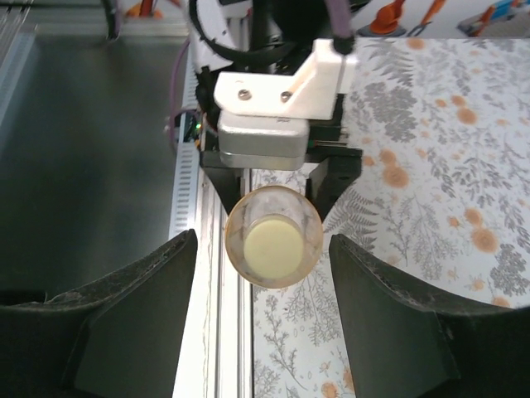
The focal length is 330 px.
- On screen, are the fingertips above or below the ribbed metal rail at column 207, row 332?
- above
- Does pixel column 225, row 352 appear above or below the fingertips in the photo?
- below
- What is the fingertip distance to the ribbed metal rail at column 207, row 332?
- about 14.2 inches
